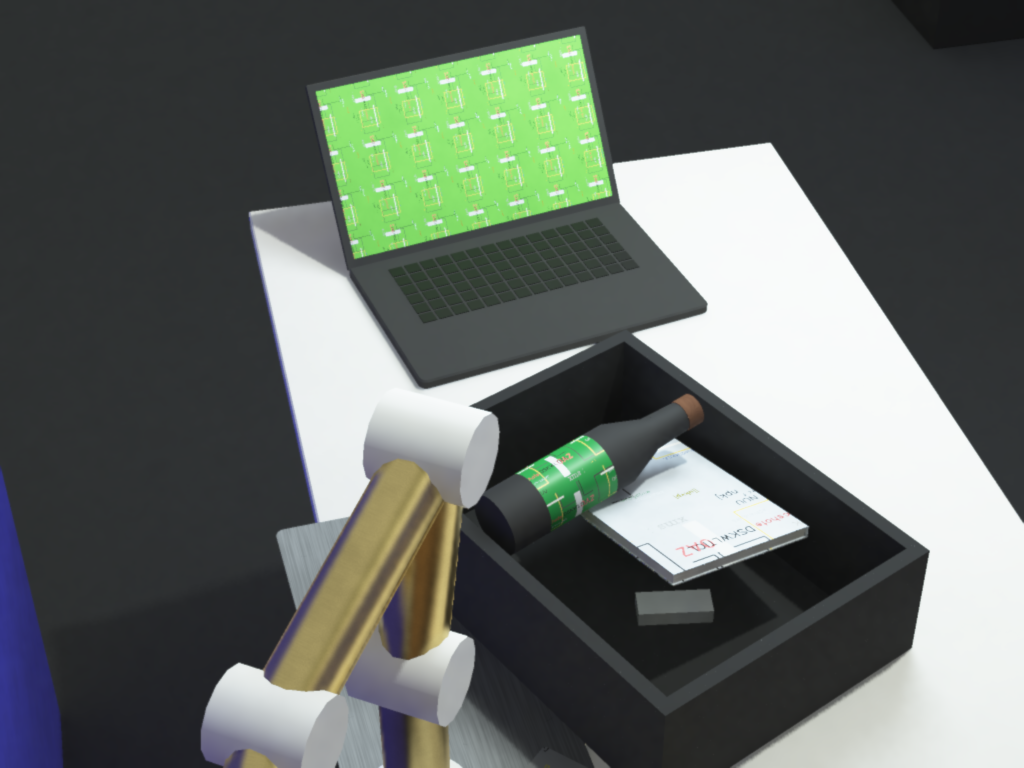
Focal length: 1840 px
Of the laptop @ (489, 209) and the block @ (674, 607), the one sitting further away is the laptop.
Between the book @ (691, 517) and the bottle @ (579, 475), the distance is 0.4ft.
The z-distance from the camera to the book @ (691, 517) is 5.4ft.
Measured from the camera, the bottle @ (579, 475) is 5.3ft away.
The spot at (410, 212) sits 6.9ft from the camera.
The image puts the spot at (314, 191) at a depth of 12.3ft.
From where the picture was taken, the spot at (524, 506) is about 5.2ft away.
